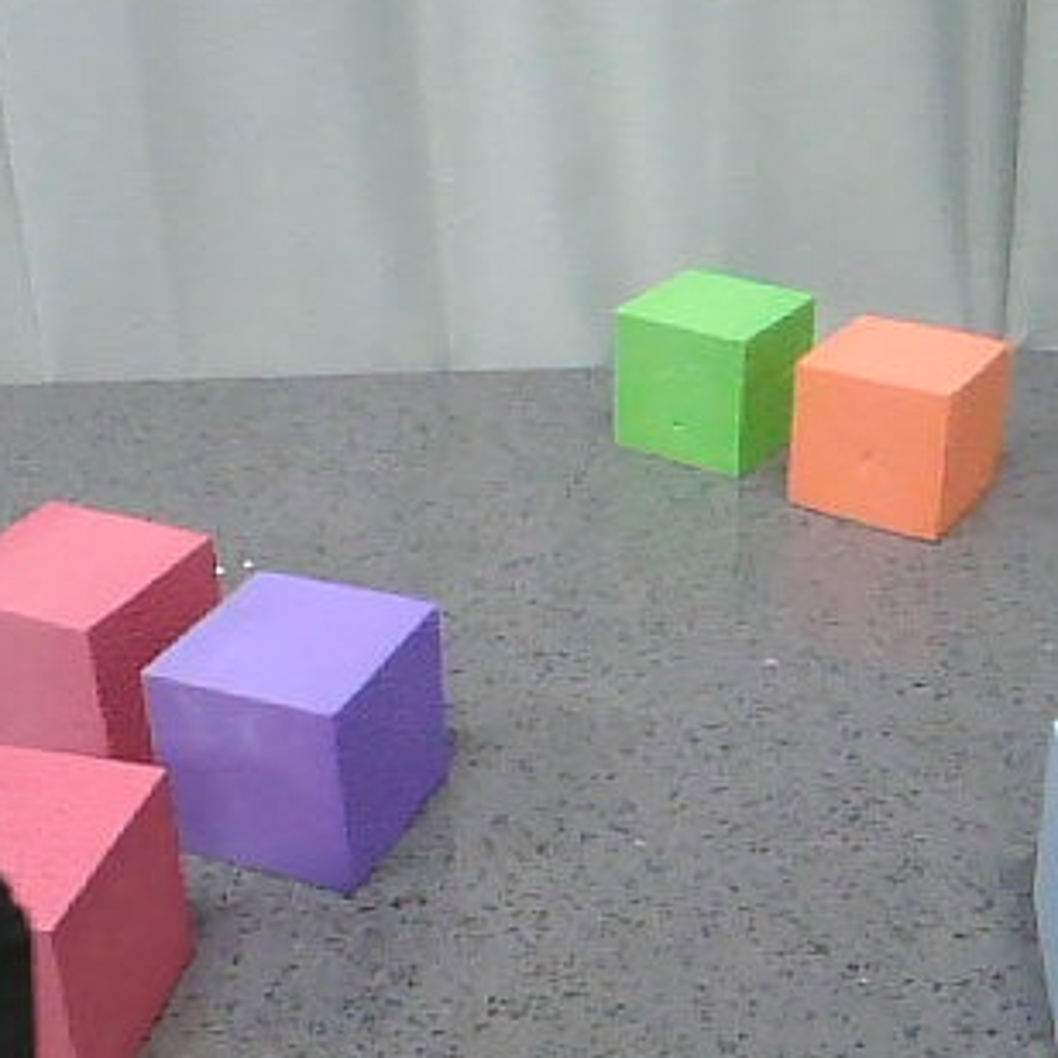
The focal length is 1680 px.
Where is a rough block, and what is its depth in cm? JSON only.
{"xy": [77, 826], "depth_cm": 39.4}
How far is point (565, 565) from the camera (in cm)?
62.2
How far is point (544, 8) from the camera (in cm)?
72.1
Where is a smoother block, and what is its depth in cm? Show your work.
Pixel: (709, 345)
Edge pixels: (682, 462), (727, 275)
Size in the image = √((727 − 682)² + (462 − 275)²) = 192 px
Physical size ≈ 8.1 cm
Depth = focal length × physical size / size in the image = 1680 × 8.1 / 192 = 70.9 cm
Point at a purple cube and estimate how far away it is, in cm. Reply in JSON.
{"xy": [297, 705], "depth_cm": 43.7}
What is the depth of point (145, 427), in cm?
73.7
